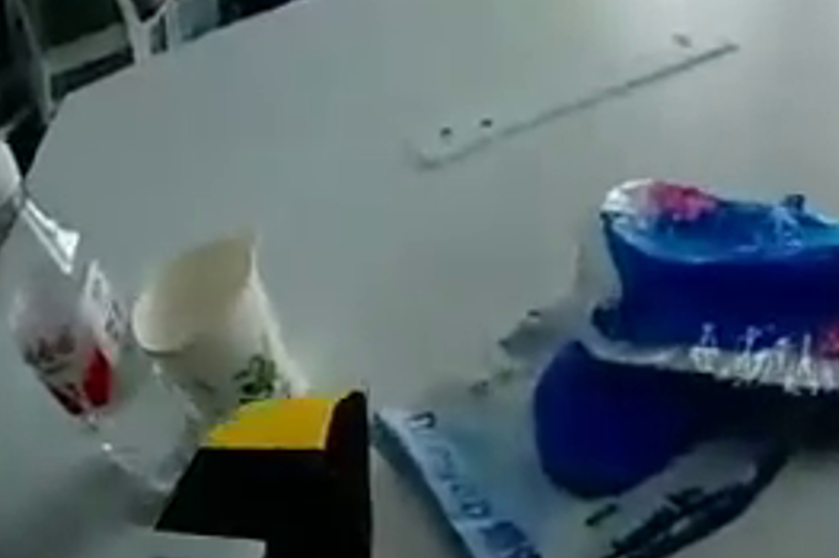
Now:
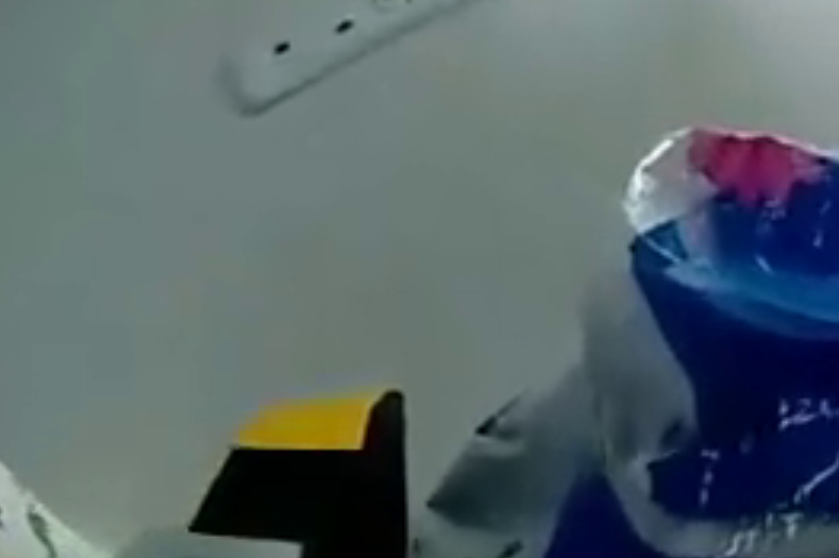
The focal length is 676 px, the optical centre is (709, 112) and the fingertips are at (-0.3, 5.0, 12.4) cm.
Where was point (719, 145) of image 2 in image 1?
[668, 189]
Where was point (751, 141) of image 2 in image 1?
[685, 189]
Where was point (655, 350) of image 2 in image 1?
[606, 262]
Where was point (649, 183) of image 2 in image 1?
[622, 197]
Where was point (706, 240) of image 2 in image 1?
[651, 228]
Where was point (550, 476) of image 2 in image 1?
[555, 338]
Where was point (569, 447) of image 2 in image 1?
[570, 325]
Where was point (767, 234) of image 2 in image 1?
[682, 230]
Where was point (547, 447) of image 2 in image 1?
[558, 326]
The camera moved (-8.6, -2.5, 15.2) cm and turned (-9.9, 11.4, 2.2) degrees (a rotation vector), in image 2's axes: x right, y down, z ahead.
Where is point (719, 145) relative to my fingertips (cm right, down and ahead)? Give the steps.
In image 1: (668, 189)
Lens distortion: small
With the camera's turn undone = (668, 189) rotated by (9.9, -11.4, -2.2) degrees = (531, 76)
Shift in x = 531 - 719 = -188 px
Pixels from centre = 531 - 709 = -178 px
Depth = (focal length * move right - pixels from centre * move ahead) / shift = (676 * (-8.6) - (-178) * 15.2) / (-188) = (-5813.6 - (-2705.6)) / (-188) = -3108 / (-188) = 16.5 cm
Right of the camera = (x - centre x) * depth / focal length = (719 - 709) * 16.5 / 676 = 0.2 cm
Down from the camera = (y - centre y) * depth / focal length = (145 - 112) * 16.5 / 676 = 0.8 cm
Offset = (right, down, depth) - fingertips = (0.2, 0.8, 16.5) - (-0.3, 5.0, 12.4) = (0.5, -4.2, 4.1) cm
Between the fingers? no
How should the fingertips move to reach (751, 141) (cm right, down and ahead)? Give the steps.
In image 1: (685, 189)
Lens distortion: small
With the camera's turn undone = (685, 189) rotated by (9.9, -11.4, -2.2) degrees = (548, 75)
Shift in x = 548 - 751 = -203 px
Pixels from centre = 548 - 709 = -161 px
Depth = (focal length * move right - pixels from centre * move ahead) / shift = (676 * (-8.6) - (-161) * 15.2) / (-203) = (-5813.6 - (-2447.2)) / (-203) = -3366.4 / (-203) = 16.6 cm
Right of the camera = (x - centre x) * depth / focal length = (751 - 709) * 16.6 / 676 = 1.0 cm
Down from the camera = (y - centre y) * depth / focal length = (141 - 112) * 16.6 / 676 = 0.7 cm
Offset = (right, down, depth) - fingertips = (1.0, 0.7, 16.6) - (-0.3, 5.0, 12.4) = (1.3, -4.3, 4.2) cm
Between the fingers? no
